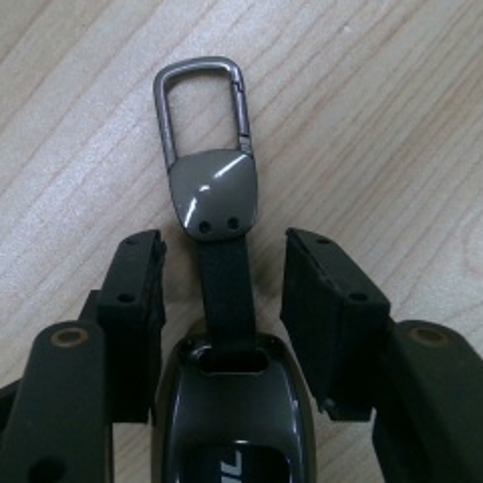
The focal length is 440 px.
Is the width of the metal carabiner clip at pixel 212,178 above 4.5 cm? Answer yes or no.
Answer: No.
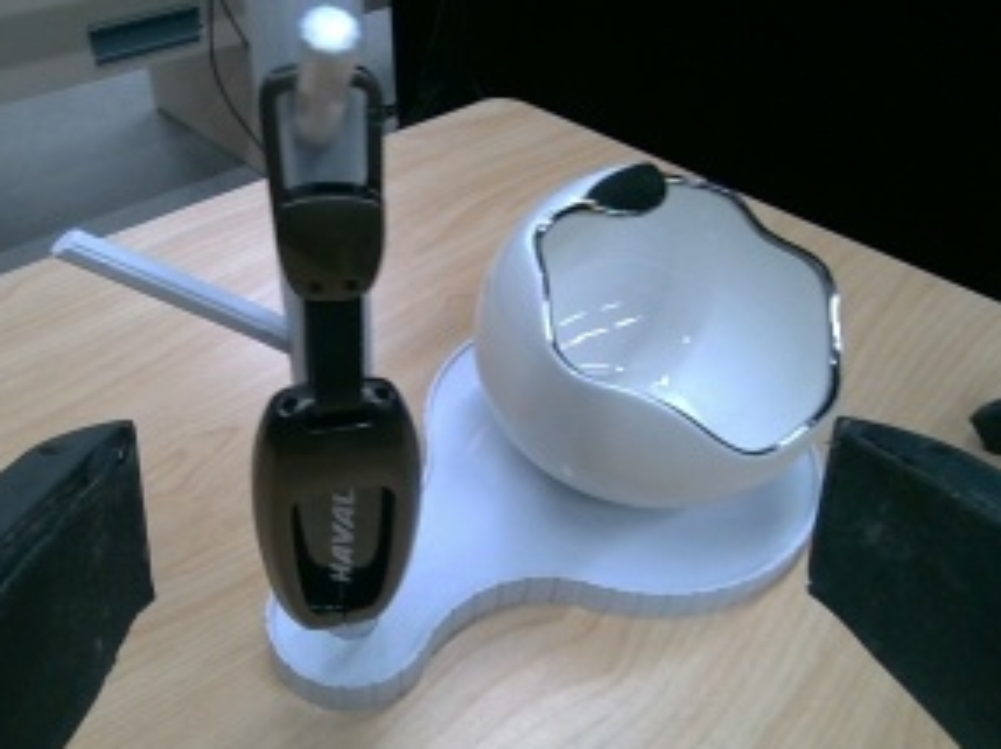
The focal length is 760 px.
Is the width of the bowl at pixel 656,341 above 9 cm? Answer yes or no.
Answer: Yes.
